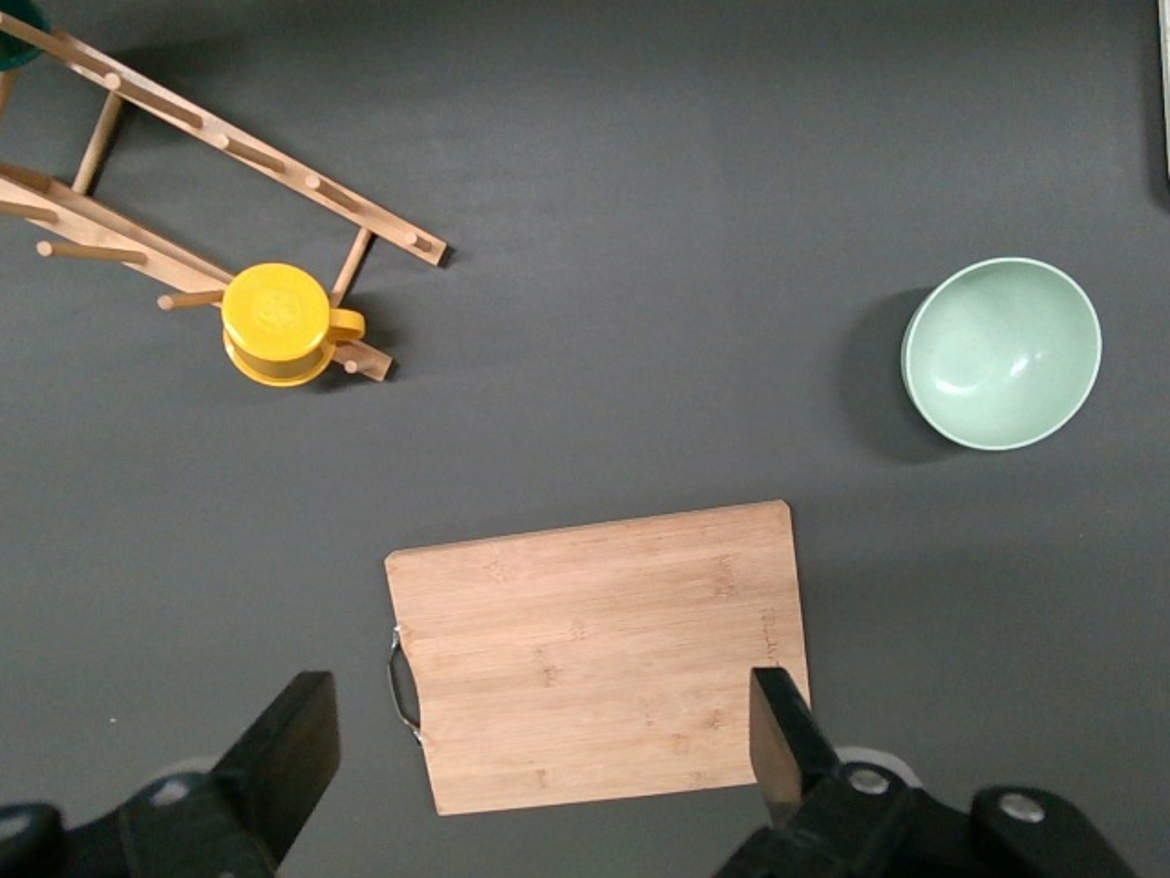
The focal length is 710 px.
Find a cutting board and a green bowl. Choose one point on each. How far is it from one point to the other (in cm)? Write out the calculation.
Cutting board: at (582, 657), depth ≈ 58.9 cm
Green bowl: at (1000, 348), depth ≈ 53.6 cm
Difference across the image ≈ 40.6 cm
Depth difference = 58.9 − 53.6 = 5.3 cm
Distance = √(difference across the image² + depth difference²) = √(40.6² + 5.3²) = 40.9 cm
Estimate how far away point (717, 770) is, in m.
0.599
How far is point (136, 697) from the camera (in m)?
0.624
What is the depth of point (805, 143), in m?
0.530
